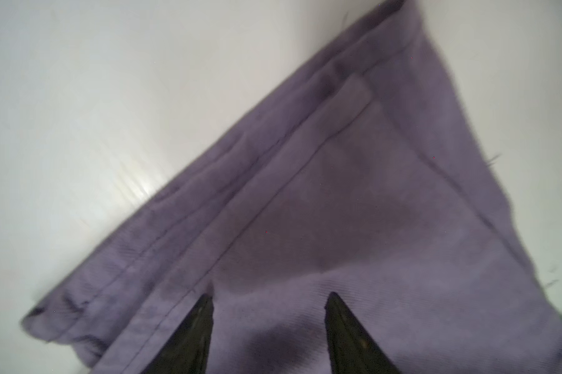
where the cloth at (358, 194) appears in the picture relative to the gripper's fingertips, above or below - above
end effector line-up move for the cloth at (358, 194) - 1.8 inches to the right, 1.4 inches up
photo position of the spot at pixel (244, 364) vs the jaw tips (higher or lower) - lower
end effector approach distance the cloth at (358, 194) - 1.2 inches
